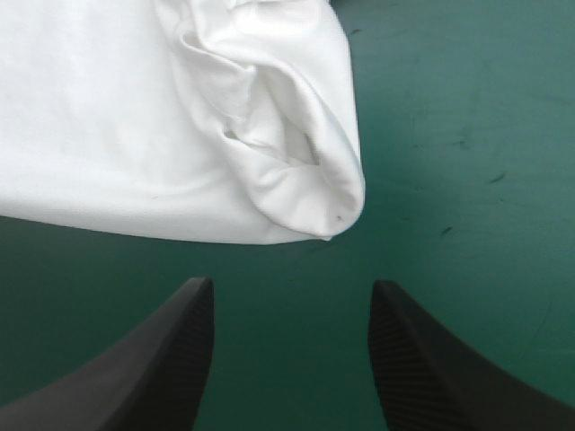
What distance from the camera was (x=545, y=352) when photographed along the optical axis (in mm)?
210

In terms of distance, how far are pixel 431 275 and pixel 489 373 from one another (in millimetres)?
141

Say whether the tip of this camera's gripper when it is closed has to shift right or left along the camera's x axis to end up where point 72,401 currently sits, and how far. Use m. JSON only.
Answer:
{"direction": "left", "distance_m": 0.033}

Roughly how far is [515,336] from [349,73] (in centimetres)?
14.6

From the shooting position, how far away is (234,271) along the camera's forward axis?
0.230 meters

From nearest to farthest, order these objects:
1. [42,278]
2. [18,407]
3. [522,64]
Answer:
[18,407], [522,64], [42,278]

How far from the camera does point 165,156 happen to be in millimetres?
223

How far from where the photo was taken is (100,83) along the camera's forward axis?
22.3cm

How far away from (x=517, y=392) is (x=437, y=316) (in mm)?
153

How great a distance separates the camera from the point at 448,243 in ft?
0.685

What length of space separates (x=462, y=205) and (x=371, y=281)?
5.6 centimetres

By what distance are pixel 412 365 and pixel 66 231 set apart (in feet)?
0.696

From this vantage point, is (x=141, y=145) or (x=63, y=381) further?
(x=141, y=145)

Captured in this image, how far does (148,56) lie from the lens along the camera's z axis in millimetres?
216

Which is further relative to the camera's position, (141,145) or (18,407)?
(141,145)

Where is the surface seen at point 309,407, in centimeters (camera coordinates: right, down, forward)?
(1.2, 11.2, 23.6)

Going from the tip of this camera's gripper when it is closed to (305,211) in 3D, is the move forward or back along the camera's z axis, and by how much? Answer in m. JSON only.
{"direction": "forward", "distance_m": 0.083}

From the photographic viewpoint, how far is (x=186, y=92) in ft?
0.659

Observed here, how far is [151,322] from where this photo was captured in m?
0.093

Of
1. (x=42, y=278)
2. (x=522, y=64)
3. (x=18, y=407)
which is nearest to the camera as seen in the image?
(x=18, y=407)

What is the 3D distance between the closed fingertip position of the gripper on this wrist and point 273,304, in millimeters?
110

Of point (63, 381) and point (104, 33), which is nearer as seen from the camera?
point (63, 381)

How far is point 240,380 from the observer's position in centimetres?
24.0

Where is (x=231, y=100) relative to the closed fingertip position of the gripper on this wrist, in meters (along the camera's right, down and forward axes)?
(-0.023, -0.070, 0.054)

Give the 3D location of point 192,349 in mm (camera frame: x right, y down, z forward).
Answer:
(-21, 35, 100)

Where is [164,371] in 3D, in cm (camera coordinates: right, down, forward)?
(-2.2, 3.2, 8.1)

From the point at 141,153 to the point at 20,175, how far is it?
0.216ft
